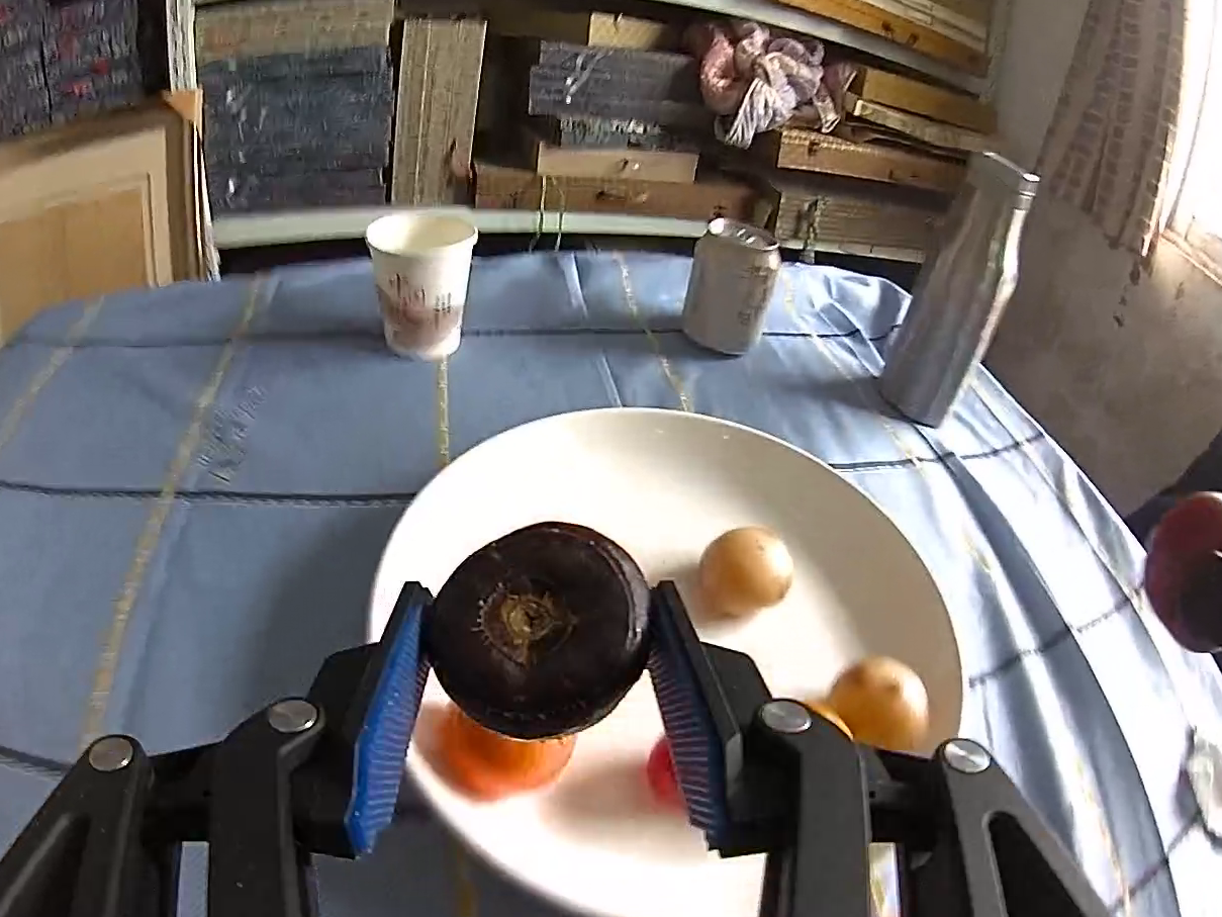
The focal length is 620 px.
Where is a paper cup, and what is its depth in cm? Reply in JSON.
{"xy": [436, 261], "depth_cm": 37.0}
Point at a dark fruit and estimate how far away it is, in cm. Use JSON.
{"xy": [537, 626], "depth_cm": 10.8}
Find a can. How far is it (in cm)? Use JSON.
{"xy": [734, 261], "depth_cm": 41.4}
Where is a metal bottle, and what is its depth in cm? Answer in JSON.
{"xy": [963, 292], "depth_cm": 35.8}
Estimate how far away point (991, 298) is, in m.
0.351
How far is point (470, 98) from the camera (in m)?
1.110
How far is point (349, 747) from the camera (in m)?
0.073
